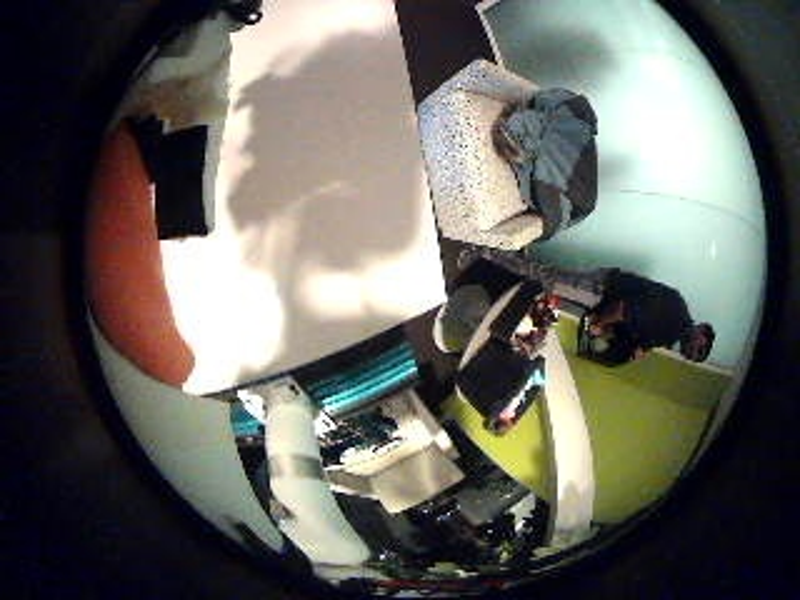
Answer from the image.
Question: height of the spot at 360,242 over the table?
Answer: ~0.0 centimeters

